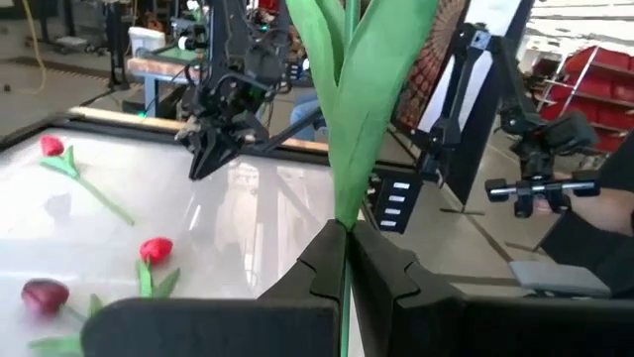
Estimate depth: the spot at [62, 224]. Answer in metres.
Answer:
~0.48 m
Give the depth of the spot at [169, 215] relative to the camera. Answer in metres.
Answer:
~0.55 m
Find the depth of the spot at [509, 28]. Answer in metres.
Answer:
~2.21 m
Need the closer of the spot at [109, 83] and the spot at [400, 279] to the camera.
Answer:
the spot at [400, 279]
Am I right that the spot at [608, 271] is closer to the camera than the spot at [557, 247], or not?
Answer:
yes
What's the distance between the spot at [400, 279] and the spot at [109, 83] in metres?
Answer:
~4.68 m
